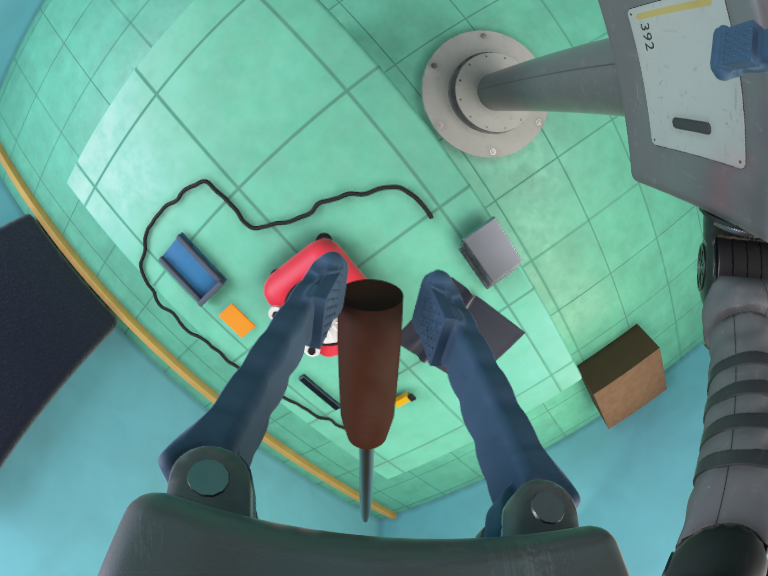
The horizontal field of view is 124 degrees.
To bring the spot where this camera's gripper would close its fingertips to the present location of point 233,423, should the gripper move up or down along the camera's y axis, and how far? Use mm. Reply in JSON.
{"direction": "down", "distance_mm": 32}

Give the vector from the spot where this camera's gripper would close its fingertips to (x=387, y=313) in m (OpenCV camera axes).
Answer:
(0.003, 0.011, 0.005)

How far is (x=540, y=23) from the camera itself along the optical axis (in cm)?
110.4

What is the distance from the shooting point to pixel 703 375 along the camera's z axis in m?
1.722

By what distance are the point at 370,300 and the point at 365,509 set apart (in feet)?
0.786

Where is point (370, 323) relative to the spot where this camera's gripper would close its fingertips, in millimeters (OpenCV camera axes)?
(-6, 16, 5)

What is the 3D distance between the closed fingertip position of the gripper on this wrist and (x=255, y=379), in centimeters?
9.4

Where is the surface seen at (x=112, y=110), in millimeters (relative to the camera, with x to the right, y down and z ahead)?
(-630, -412, 582)

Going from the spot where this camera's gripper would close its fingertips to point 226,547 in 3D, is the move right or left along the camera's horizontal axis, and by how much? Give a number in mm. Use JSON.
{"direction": "left", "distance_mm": 23}

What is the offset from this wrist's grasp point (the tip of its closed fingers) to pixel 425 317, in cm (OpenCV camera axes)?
(2.1, 1.2, -1.2)

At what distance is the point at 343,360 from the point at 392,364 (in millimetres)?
28

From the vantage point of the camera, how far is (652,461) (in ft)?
5.349

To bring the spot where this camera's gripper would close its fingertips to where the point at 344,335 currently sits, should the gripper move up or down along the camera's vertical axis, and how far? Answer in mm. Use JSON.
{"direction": "down", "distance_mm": 24}

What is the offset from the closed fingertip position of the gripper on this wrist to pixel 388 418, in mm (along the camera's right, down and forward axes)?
(4, 85, 48)

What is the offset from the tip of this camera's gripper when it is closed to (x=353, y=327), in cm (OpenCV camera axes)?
(-1.5, 1.9, 0.8)

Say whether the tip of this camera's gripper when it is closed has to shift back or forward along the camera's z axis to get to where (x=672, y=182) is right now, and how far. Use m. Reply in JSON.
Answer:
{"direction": "forward", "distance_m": 0.155}

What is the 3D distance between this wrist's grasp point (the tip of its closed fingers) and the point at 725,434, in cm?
31.7

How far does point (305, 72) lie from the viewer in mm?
584

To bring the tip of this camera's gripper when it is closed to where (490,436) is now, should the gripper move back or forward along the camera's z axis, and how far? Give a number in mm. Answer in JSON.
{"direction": "back", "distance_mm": 78}
